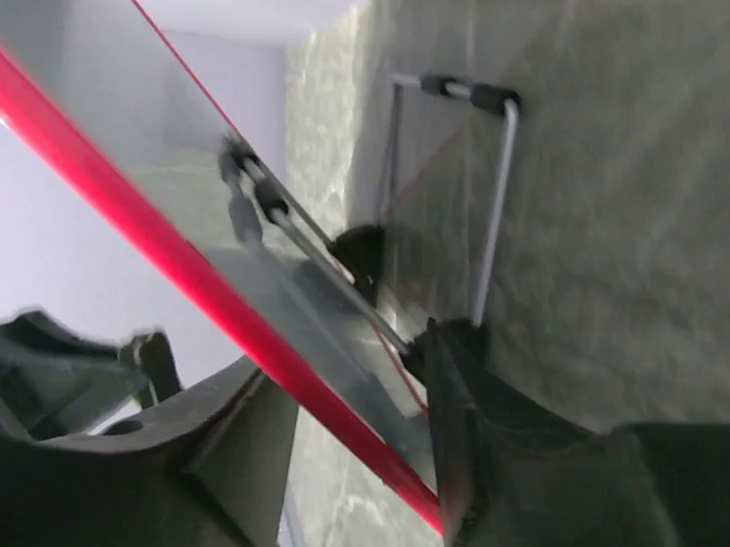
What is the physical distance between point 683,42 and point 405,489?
0.14 metres

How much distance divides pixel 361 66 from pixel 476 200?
20.4cm

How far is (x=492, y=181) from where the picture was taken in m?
0.23

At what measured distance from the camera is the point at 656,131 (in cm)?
14.2

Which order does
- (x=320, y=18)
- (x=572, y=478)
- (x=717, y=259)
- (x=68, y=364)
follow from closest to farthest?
(x=572, y=478), (x=717, y=259), (x=68, y=364), (x=320, y=18)

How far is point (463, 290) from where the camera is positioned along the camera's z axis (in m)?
0.26

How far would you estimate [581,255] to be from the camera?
0.17 metres

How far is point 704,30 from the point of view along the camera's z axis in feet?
0.41

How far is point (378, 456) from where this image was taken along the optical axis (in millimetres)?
104

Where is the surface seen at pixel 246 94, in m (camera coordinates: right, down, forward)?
(-0.172, -0.260, 0.743)

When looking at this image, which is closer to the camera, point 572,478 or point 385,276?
point 572,478

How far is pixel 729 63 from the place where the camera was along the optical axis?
12.1cm

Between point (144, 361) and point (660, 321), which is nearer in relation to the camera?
point (660, 321)

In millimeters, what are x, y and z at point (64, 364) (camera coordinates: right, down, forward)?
(-197, 60, 340)

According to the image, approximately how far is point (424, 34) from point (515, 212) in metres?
0.14

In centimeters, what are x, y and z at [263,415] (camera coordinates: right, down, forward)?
(-1.8, 2.6, 9.3)

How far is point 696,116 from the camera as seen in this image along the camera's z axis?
5.10 inches

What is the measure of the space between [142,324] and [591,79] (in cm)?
78.3

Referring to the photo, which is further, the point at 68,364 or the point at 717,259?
the point at 68,364

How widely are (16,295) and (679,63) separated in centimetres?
85.4

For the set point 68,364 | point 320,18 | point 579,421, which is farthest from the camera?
point 320,18

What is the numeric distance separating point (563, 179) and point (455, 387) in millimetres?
116

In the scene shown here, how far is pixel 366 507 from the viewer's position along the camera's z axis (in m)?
0.44
